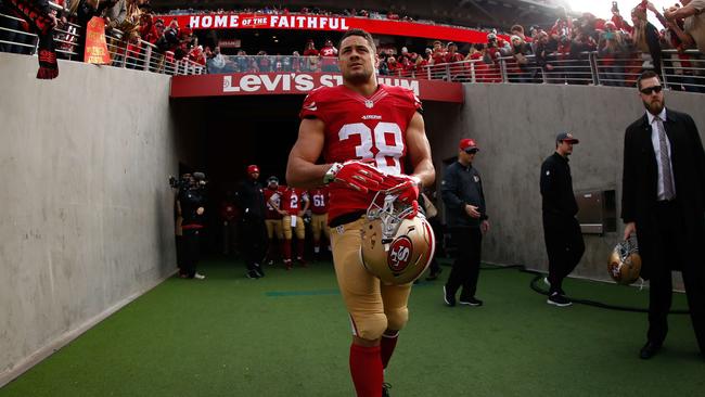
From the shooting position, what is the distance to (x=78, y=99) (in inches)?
225

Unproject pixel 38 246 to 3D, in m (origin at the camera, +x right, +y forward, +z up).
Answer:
(-2.81, 4.47, -0.43)

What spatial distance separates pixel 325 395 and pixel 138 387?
134 centimetres

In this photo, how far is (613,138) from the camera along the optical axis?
768 centimetres

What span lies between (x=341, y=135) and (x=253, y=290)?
5.72 meters

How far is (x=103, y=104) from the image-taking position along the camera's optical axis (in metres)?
6.54

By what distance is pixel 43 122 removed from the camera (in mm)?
4750

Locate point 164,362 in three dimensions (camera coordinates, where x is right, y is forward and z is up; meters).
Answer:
(-1.54, 4.09, -1.35)

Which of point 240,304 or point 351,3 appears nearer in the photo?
point 240,304

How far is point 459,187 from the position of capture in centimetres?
638

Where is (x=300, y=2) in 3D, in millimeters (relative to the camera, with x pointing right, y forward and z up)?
(-3097, 30016, 11770)

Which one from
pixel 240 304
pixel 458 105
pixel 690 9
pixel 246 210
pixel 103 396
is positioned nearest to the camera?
pixel 103 396

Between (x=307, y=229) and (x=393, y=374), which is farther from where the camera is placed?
(x=307, y=229)

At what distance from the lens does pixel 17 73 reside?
4227 mm

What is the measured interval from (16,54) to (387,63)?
13543mm

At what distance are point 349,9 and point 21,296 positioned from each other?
29.2m

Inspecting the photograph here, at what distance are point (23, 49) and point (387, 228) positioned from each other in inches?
174

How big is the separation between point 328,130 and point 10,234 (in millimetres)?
2936

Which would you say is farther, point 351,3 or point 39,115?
point 351,3

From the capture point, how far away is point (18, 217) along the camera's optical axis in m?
4.12

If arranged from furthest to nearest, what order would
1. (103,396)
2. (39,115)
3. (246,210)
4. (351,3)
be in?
(351,3) > (246,210) > (39,115) > (103,396)

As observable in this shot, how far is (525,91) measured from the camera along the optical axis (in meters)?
9.87

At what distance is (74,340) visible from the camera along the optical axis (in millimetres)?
4914
